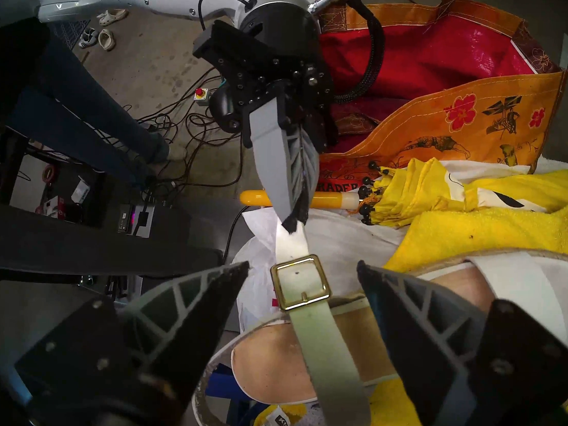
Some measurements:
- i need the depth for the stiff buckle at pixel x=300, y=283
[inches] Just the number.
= 5.2
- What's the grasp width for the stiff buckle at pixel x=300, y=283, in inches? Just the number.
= 1.1
